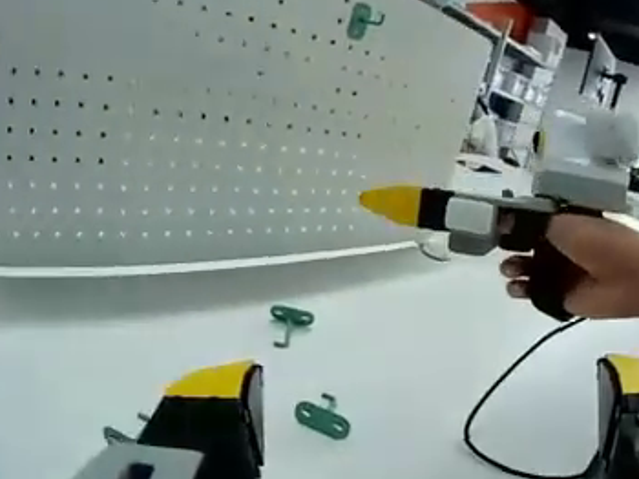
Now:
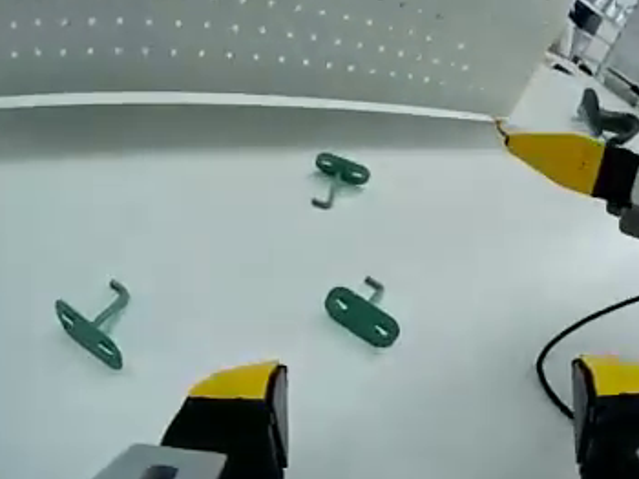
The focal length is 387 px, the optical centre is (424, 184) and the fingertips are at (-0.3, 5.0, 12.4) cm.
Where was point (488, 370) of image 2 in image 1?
[425, 443]
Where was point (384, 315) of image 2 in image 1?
[338, 416]
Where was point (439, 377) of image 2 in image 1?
[387, 454]
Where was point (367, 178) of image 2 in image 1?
[313, 319]
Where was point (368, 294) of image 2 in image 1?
[325, 404]
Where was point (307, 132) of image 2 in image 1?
[260, 291]
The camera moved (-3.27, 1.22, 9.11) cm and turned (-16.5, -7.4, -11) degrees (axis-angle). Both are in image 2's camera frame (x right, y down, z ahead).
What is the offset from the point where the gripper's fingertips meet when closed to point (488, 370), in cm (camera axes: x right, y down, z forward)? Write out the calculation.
Match in image 1: (425, 443)
Lens distortion: too large to triangulate
Depth ≈ 22.0 cm
Right of the camera ≈ 4.0 cm
Down from the camera ≈ 11.6 cm
From the fingertips = (right, down, depth) − fingertips = (4.0, 11.6, 22.0) − (-0.3, 5.0, 12.4) = (4.3, 6.6, 9.6) cm
If I closed now, would that point be between the fingertips? no
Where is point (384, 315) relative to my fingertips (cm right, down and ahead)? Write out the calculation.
Match in image 1: (338, 416)
Lens distortion: too large to triangulate
Depth ≈ 19.8 cm
Right of the camera ≈ -2.1 cm
Down from the camera ≈ 7.0 cm
From the fingertips = (right, down, depth) − fingertips = (-2.1, 7.0, 19.8) − (-0.3, 5.0, 12.4) = (-1.8, 2.0, 7.4) cm
If I closed now, would that point be between the fingertips? no
